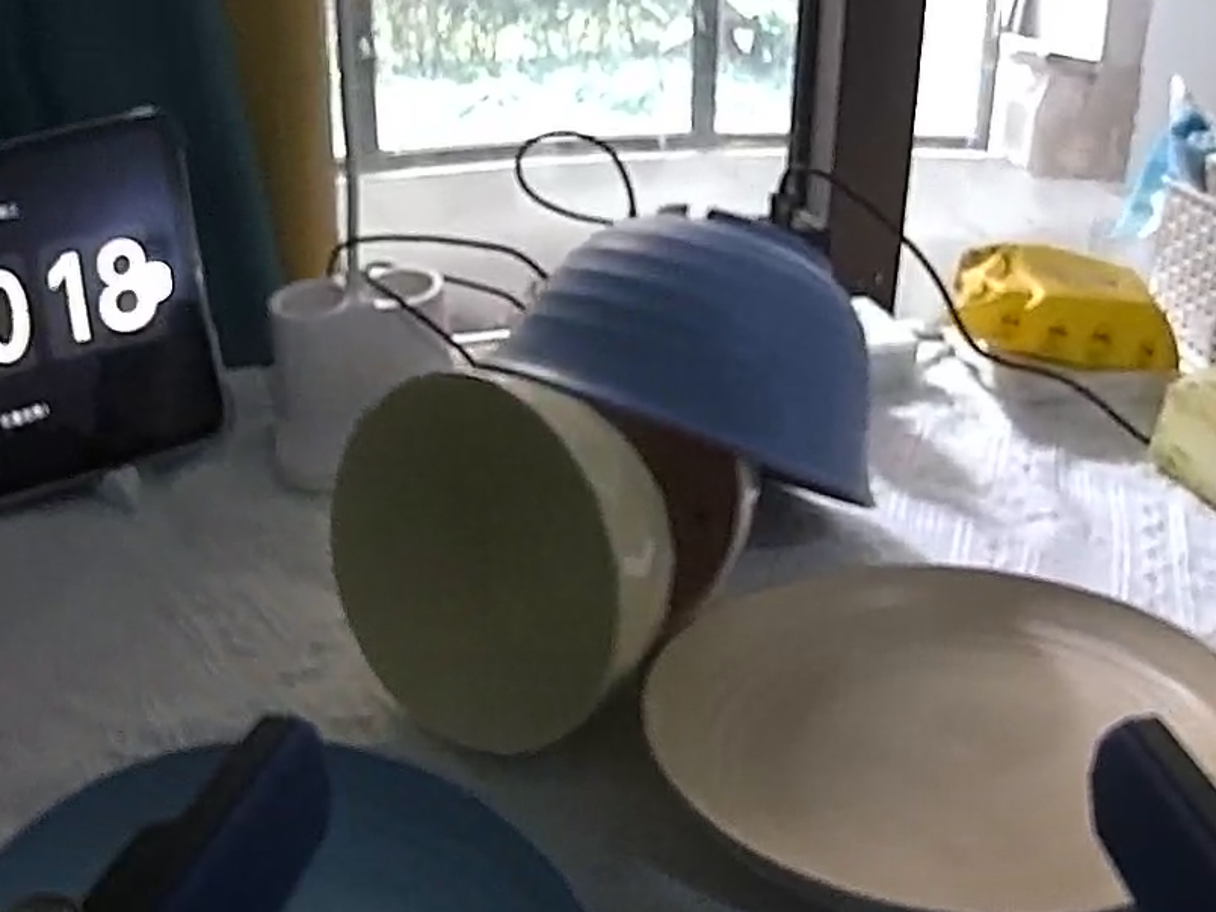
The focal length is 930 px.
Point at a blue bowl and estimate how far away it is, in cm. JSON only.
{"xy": [713, 326], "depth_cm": 30.0}
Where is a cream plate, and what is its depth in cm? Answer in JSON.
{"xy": [890, 736], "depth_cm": 29.6}
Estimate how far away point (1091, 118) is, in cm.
207.3
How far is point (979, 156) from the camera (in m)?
2.186
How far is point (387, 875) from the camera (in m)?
0.232
